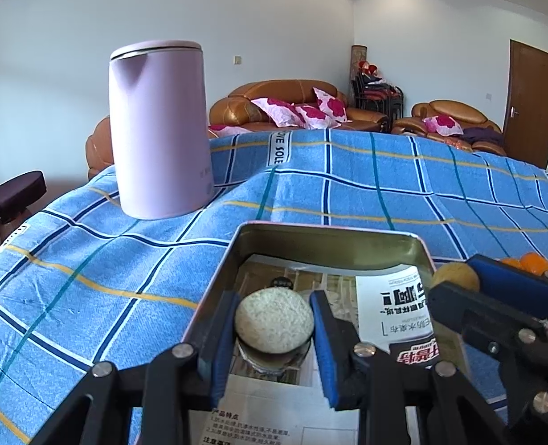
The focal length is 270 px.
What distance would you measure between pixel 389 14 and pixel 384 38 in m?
0.447

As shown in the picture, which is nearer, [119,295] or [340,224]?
[119,295]

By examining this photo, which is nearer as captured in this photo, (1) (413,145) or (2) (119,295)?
(2) (119,295)

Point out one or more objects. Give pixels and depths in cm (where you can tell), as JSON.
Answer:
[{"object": "metal tin", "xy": [326, 237], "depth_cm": 21.8}, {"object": "pale rough round fruit", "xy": [274, 320], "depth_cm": 10.1}, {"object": "blue checked tablecloth", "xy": [59, 264], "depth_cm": 20.9}, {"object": "pink kettle", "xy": [159, 130], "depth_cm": 27.4}, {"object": "stool", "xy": [8, 202]}]

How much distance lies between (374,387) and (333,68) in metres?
4.210

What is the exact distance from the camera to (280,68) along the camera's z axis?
9.247 ft

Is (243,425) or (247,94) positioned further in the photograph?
(247,94)

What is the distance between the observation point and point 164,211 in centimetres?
31.5

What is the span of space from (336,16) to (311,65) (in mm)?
1109

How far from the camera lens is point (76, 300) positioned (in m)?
0.185

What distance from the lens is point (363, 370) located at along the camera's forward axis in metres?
0.070

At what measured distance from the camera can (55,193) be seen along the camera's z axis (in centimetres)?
153.7

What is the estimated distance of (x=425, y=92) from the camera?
130.55 inches

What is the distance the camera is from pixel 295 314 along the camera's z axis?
0.338 ft

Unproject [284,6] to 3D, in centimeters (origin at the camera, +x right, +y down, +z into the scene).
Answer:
(13.1, -256.6, 248.7)

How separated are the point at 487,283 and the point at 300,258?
0.158 meters

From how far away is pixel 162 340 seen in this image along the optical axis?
0.548 feet

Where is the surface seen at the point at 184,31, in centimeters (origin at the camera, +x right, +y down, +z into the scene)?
(-77.4, -167.3, 185.4)
